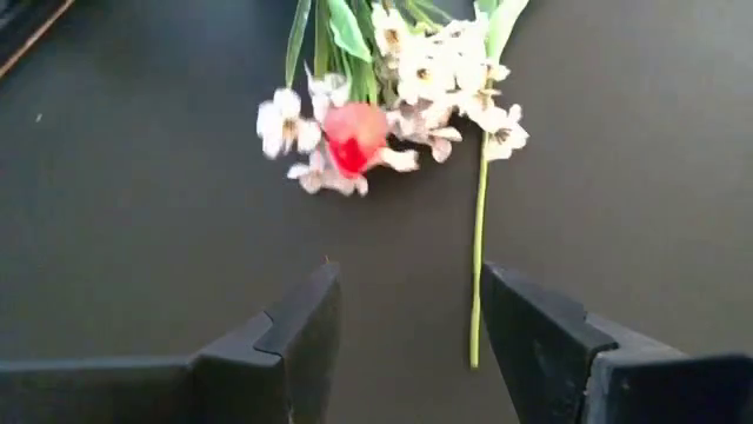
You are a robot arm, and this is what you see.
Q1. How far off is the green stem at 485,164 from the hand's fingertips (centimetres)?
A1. Something like 15.5 cm.

